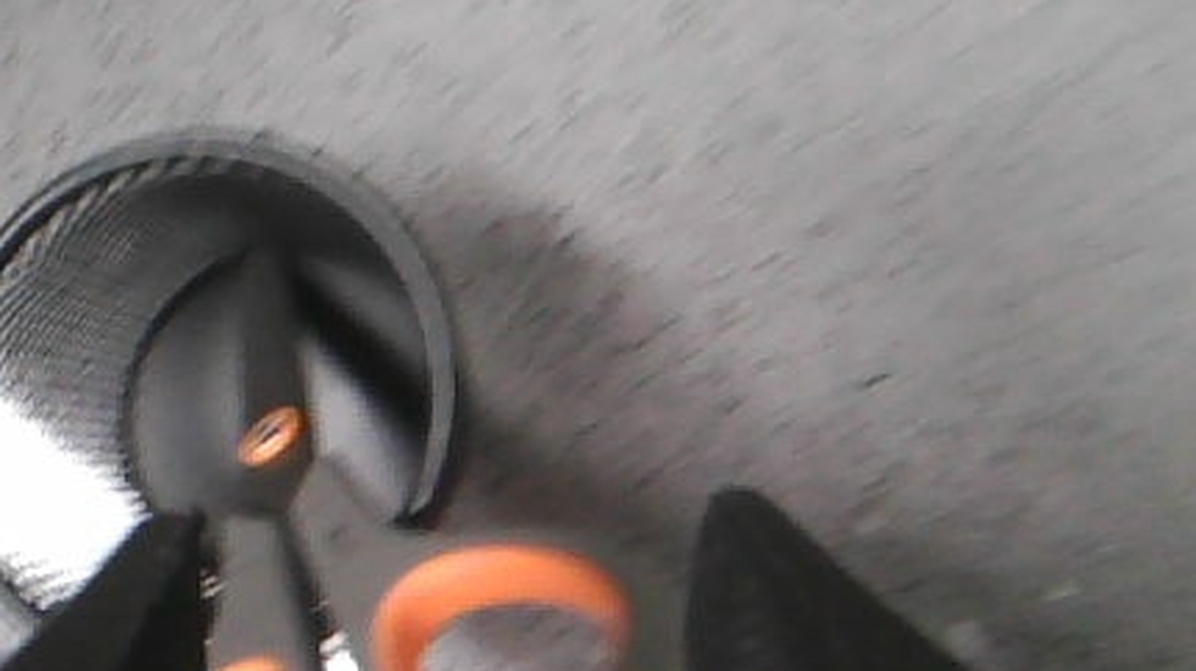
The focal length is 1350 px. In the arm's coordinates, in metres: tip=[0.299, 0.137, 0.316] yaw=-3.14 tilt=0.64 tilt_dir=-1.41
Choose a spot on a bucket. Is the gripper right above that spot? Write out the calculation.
Bucket: pixel (1, 295)
Spot straight below the gripper: (513, 604)
Offset right in the image ~ -0.091 m
Offset up in the image ~ 0.056 m
Image right, in the arm's axes = (cos(yaw), sin(yaw)) = (cos(-3.14), sin(-3.14)) = (-1.000, -0.002)
Image up, in the arm's axes = (-sin(yaw), cos(yaw)) = (0.002, -1.000)
Move = offset right * image right + offset up * image up = -0.091 * (-1.000, -0.002) + 0.056 * (0.002, -1.000) = (0.091, -0.056) m
Goal = tip + move = (0.299, 0.137) + (0.091, -0.056) = (0.390, 0.081) m
Length of the move = sqrt(0.091**2 + (-0.056)**2) = 0.107 m
Lined up (within 0.02 m)? 0.107 >= 0.02, so no
